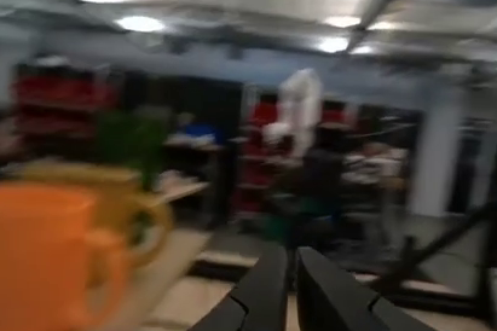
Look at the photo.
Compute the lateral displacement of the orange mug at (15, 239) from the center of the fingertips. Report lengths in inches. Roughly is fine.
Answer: Left 6 inches.
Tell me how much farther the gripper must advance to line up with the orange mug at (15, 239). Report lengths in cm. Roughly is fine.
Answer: 10 centimeters.
